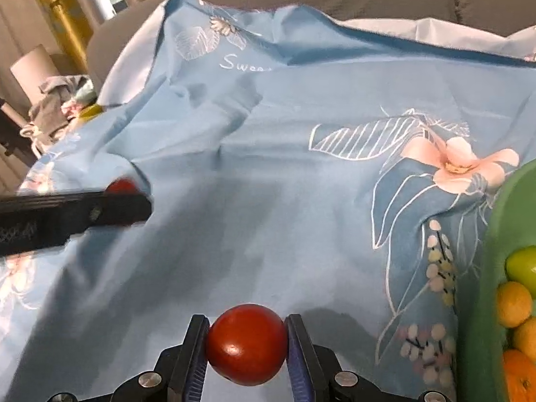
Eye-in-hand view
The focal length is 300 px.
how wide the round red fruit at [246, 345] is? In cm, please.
3

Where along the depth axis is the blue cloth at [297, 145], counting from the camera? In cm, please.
24

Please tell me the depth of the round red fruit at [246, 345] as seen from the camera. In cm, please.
10

